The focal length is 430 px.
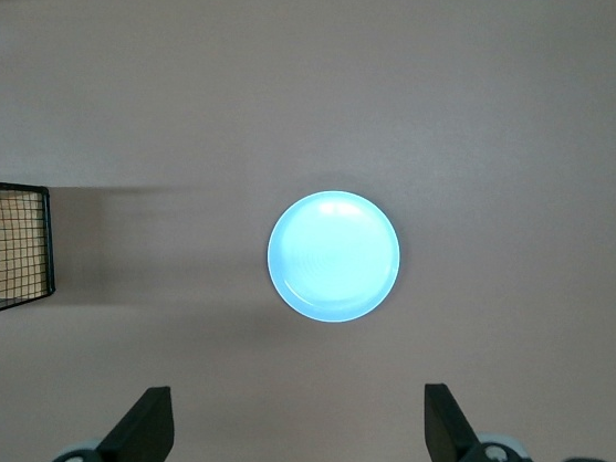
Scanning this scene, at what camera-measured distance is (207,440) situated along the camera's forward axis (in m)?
0.64

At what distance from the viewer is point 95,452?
11.4 centimetres

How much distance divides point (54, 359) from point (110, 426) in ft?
0.42

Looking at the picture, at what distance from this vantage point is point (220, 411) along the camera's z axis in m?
0.64

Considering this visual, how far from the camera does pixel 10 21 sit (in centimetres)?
62.8

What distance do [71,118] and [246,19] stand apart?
0.29m

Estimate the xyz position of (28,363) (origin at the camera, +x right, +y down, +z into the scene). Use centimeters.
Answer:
(-41.9, 19.8, 65.2)

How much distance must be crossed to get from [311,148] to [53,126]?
374 millimetres

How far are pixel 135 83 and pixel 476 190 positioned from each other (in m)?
0.51

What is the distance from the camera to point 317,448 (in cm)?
62.9

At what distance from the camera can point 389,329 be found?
0.61 metres

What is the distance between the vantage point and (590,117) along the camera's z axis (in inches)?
22.77

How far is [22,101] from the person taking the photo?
632mm

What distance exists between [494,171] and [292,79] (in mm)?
313

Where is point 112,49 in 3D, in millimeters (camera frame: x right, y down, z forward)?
(-278, -259, 620)

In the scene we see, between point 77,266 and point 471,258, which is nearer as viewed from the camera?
point 471,258

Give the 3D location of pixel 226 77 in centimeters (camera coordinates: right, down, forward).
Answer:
(-11.5, -21.6, 61.1)

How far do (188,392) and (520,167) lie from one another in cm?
58.1

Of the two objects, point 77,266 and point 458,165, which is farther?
point 77,266

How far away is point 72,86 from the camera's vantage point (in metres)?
0.63
